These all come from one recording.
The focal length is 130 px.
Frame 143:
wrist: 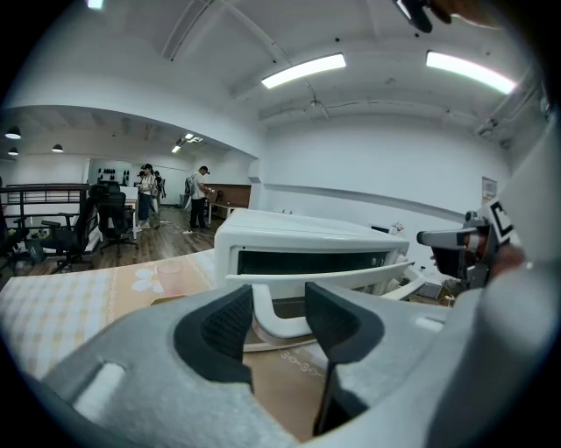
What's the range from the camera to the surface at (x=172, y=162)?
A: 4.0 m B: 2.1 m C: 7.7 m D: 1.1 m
A
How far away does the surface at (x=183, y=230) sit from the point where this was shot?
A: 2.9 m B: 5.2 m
A
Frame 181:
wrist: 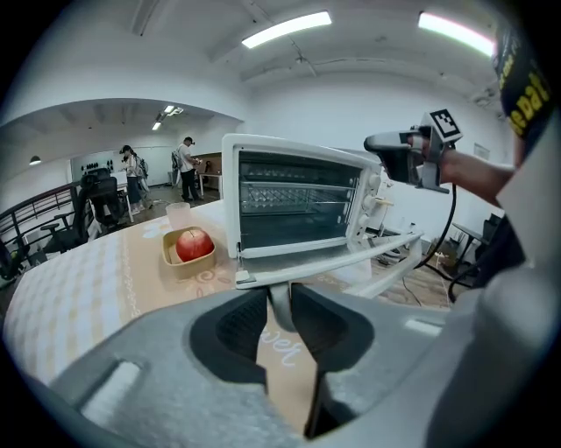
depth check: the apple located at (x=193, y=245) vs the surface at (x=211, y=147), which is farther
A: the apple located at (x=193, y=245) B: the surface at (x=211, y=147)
B
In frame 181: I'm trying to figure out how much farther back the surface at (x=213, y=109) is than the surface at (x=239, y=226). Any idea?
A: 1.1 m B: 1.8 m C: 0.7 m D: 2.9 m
B
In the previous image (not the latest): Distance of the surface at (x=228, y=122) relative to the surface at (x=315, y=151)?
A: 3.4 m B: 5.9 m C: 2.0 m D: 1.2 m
C
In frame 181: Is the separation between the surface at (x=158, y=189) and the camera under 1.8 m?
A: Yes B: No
B
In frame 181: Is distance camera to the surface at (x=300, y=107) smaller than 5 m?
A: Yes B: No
A
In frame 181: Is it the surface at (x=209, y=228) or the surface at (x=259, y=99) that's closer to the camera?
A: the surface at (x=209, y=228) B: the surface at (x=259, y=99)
A
